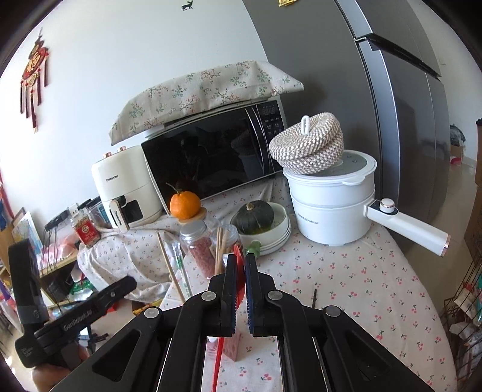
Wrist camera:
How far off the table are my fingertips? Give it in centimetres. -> The tips are 23.0 cm up.
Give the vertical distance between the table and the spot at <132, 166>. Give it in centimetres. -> It's 30.5 cm up.
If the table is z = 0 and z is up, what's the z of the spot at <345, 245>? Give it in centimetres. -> It's 0.0 cm up.
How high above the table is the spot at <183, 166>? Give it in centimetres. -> It's 24.1 cm up.
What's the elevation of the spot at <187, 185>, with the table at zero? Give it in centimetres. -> It's 18.2 cm up.
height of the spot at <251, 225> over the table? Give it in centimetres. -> It's 8.4 cm up.
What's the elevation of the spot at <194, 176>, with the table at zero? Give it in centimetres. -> It's 20.0 cm up.
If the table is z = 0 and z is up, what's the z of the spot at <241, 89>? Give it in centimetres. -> It's 41.2 cm up.
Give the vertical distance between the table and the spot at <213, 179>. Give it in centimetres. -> Its height is 16.6 cm.
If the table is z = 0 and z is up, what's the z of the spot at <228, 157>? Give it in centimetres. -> Its height is 21.9 cm.
